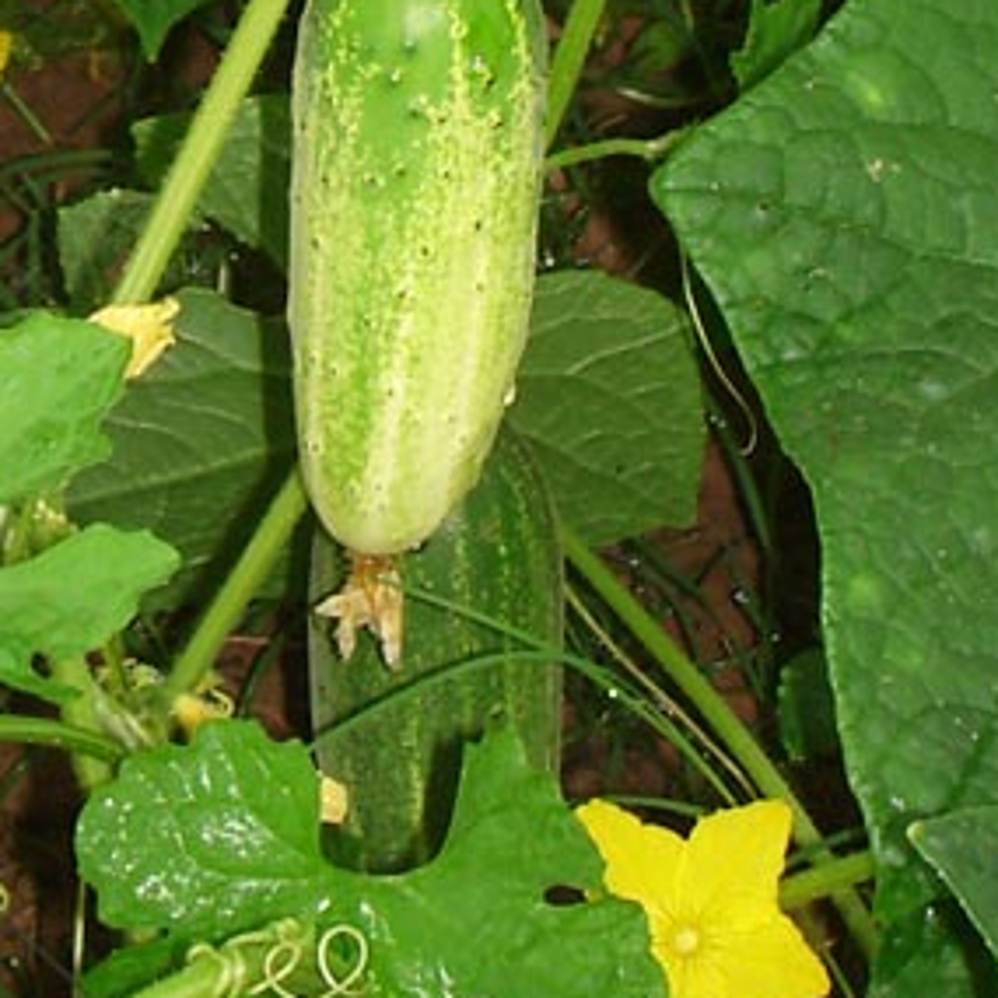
1. Give me the direct distance from the green leaf @ (558, 411) to the cucumber @ (407, 215). I need it in inches.
8.6 inches
2. Give me the direct distance from point (54, 155) to the yellow flower @ (712, 912). I need it in inches.
14.6 inches
3. Give me the direct distance from point (961, 747) to point (337, 50). I need it in inches.
6.8 inches
4. Is the cucumber @ (407, 215) at a shallower depth than the green leaf @ (558, 411)? Answer yes or no.
yes
